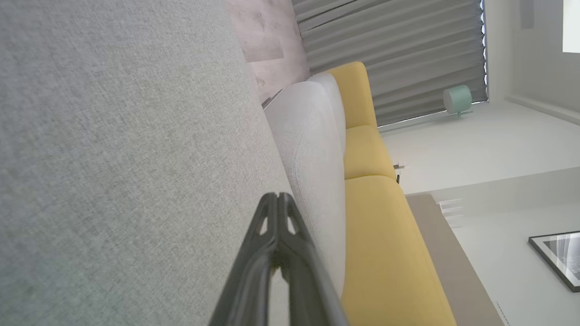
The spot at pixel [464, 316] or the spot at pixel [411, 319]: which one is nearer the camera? The spot at pixel [411, 319].
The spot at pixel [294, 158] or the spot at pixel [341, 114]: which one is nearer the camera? The spot at pixel [294, 158].
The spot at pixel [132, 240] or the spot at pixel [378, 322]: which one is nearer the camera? The spot at pixel [132, 240].
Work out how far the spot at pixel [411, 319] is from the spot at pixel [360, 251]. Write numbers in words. Thirteen inches.
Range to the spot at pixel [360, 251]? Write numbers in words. Forty-three inches.
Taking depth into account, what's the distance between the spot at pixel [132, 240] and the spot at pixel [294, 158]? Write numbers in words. Twenty-one inches.
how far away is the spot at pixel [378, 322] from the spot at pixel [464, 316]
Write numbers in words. Twenty inches.
